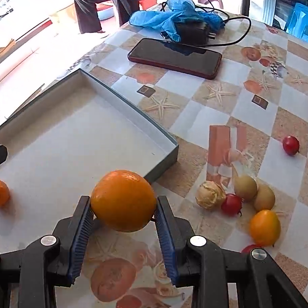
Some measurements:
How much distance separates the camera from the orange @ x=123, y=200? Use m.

0.10 meters

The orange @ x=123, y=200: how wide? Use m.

0.03 meters

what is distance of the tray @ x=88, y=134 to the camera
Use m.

0.28 meters

